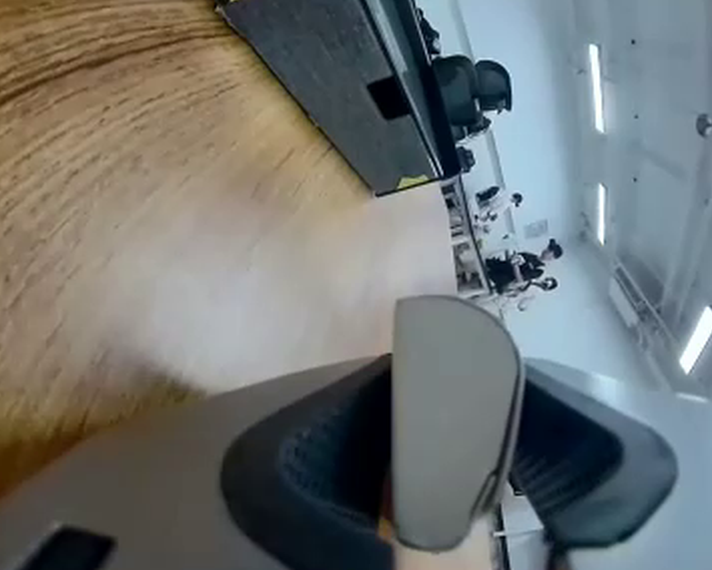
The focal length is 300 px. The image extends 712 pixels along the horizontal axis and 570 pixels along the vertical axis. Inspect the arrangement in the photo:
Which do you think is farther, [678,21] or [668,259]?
[668,259]

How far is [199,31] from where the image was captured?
9.2 cm

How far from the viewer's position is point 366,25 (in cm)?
10.6

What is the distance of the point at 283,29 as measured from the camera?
0.356 ft

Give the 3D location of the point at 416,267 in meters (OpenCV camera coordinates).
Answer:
(0.067, -0.018, 0.338)

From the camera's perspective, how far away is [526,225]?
505.5 cm

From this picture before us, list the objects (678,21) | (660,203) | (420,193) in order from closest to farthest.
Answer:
(420,193), (678,21), (660,203)

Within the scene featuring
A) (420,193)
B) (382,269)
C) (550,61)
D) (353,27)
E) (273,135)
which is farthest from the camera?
(550,61)

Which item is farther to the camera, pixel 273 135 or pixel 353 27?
pixel 273 135

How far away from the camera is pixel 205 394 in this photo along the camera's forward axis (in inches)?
3.50

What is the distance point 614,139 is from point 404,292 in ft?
16.55

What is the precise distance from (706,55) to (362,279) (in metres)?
3.64

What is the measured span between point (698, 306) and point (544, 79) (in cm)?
404.0

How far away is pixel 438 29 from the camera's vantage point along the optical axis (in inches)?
125.47

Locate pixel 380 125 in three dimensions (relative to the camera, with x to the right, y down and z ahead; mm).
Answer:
(11, -98, 172)

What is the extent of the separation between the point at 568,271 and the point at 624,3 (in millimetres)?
4473

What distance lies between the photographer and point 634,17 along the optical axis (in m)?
1.55

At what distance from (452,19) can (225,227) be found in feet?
15.91

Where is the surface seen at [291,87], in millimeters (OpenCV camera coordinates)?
(-39, -101, 141)

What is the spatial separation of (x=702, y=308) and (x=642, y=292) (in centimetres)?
122.9

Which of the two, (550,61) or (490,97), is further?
(550,61)

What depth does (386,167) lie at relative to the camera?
0.21 metres

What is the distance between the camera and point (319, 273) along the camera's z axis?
159mm
